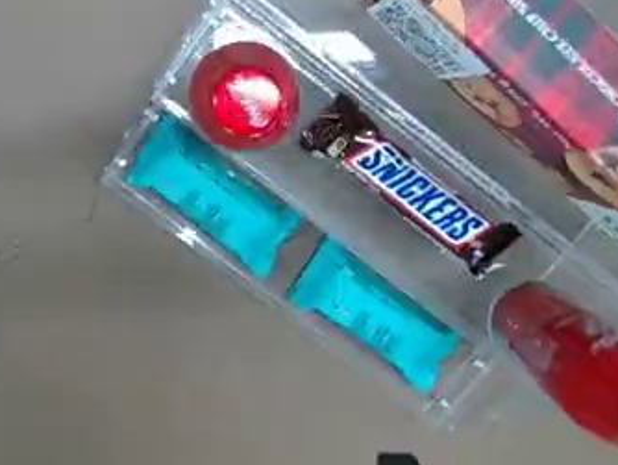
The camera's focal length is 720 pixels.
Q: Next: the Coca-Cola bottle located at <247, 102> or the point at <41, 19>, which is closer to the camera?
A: The Coca-Cola bottle located at <247, 102>
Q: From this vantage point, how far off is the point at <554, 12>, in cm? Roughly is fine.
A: 29 cm
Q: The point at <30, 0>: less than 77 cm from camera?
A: Yes
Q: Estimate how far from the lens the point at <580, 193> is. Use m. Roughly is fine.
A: 0.36 m
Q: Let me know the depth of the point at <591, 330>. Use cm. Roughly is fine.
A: 39 cm
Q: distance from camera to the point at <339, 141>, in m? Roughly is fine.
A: 0.43 m
